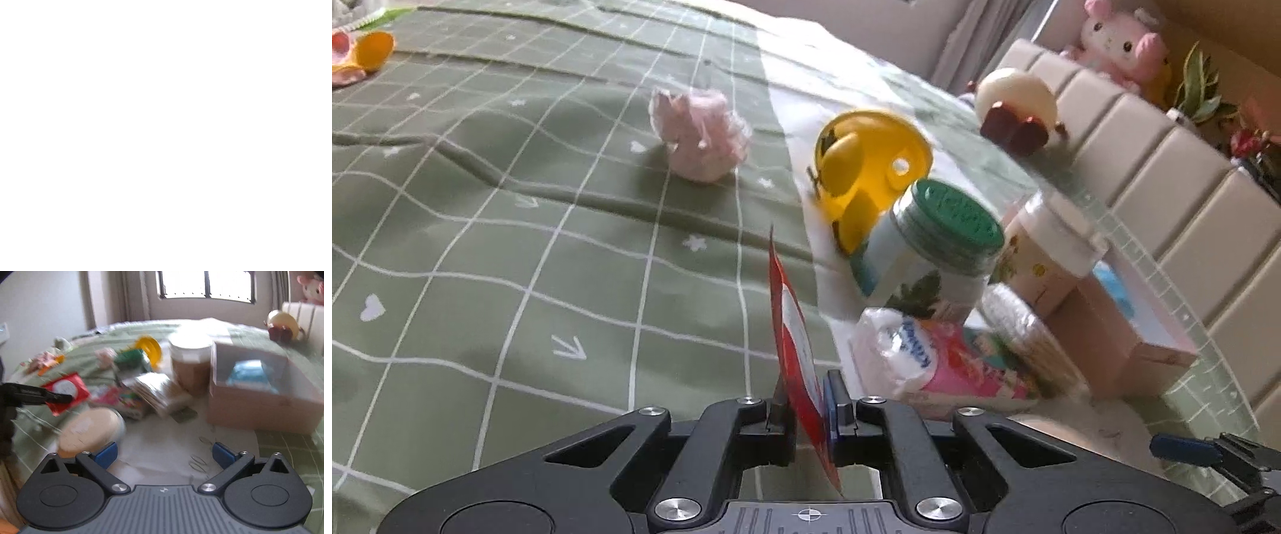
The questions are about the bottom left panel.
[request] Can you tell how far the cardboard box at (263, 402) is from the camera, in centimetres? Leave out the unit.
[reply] 17.0
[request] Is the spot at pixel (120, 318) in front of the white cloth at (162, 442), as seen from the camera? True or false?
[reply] False.
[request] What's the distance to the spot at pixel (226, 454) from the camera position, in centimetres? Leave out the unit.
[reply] 9.9
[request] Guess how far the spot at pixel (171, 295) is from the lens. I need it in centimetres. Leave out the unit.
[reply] 181.5
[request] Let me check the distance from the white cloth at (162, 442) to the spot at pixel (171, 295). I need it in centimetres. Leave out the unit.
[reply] 237.6
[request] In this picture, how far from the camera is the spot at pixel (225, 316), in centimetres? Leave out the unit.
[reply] 171.4
